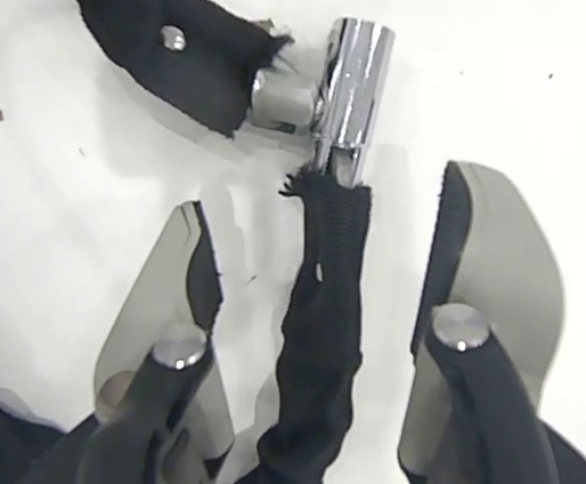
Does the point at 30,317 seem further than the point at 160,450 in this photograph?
Yes

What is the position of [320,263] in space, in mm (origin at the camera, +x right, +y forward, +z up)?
(6, 160, -7)

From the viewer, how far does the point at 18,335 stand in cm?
17.4

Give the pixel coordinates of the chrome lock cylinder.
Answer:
[350, 95]

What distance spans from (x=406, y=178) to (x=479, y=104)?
1.37 inches

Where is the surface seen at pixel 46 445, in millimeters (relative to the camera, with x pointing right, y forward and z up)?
(-77, 175, -63)

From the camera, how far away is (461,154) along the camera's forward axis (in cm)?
17.7

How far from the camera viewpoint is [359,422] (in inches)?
7.58

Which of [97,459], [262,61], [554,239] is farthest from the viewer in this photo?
[554,239]

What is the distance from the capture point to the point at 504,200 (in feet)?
0.304

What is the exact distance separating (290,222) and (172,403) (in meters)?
0.100

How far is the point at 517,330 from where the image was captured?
87 millimetres

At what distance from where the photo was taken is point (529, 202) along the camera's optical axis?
18.3 centimetres

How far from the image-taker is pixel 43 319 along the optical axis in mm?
174

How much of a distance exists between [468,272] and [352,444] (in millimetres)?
125

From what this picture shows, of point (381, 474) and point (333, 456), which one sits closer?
point (333, 456)

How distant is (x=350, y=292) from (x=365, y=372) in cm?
4.3

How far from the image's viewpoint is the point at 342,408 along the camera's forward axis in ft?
0.548
